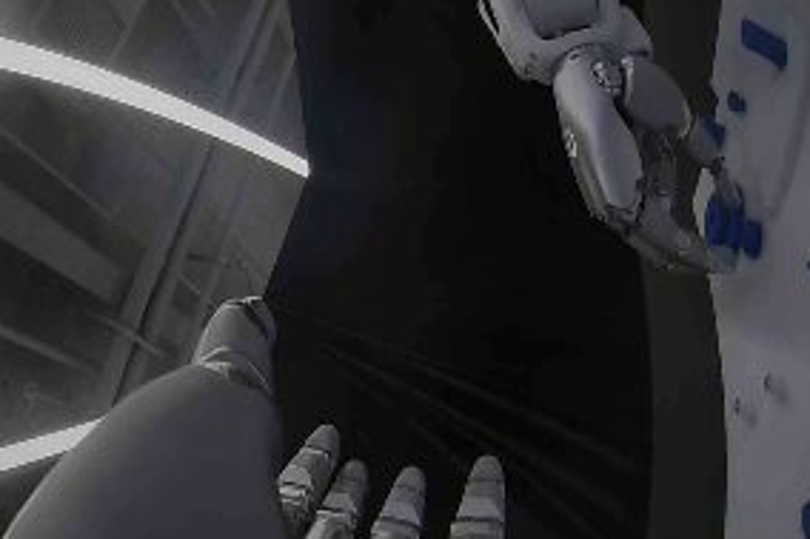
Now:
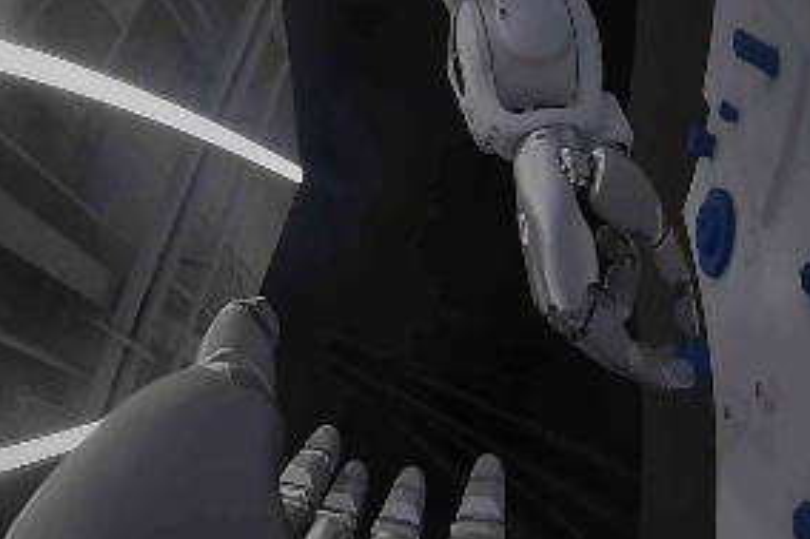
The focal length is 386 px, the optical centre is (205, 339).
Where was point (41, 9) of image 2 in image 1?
[46, 7]
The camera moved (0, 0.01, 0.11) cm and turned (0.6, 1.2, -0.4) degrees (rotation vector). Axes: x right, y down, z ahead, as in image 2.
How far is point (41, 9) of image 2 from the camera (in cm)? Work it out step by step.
Match in image 1: (46, 7)
Lens distortion: too large to triangulate
Depth ≈ 190.1 cm
